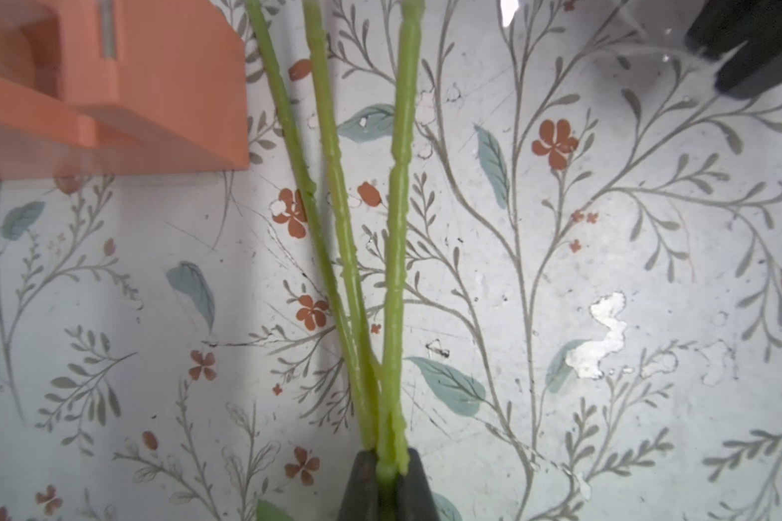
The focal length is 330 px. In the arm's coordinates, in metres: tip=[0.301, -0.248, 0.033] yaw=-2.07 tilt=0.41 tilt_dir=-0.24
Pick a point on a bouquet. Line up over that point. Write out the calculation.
Bouquet: pixel (395, 241)
Where the gripper would land: (404, 415)
Offset right in the picture ≈ -0.003 m
Offset up in the picture ≈ 0.061 m
Picture right, in the arm's axes = (cos(yaw), sin(yaw)) = (cos(-2.07), sin(-2.07)) = (-0.479, -0.878)
Picture up, in the arm's axes = (-sin(yaw), cos(yaw)) = (0.878, -0.479)
Move = offset right × picture right + offset up × picture up = -0.003 × (-0.479, -0.878) + 0.061 × (0.878, -0.479) = (0.055, -0.027) m
Goal = tip + move = (0.301, -0.248) + (0.055, -0.027) = (0.356, -0.275) m
Length of the move = √(0.055² + (-0.027)²) = 0.061 m
Lined up already (within 0.02 m)? 0.061 ≥ 0.02, so no
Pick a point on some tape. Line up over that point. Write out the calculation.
Tape: pixel (157, 90)
Where the gripper would land: (404, 415)
Offset right in the picture ≈ -0.060 m
Offset up in the picture ≈ 0.097 m
Picture right, in the arm's axes = (cos(yaw), sin(yaw)) = (cos(-2.07), sin(-2.07)) = (-0.479, -0.878)
Picture up, in the arm's axes = (-sin(yaw), cos(yaw)) = (0.878, -0.479)
Move = offset right × picture right + offset up × picture up = -0.060 × (-0.479, -0.878) + 0.097 × (0.878, -0.479) = (0.114, 0.006) m
Goal = tip + move = (0.301, -0.248) + (0.114, 0.006) = (0.415, -0.242) m
Length of the move = √(0.114² + 0.006²) = 0.114 m
Lined up already (within 0.02 m)? 0.114 ≥ 0.02, so no
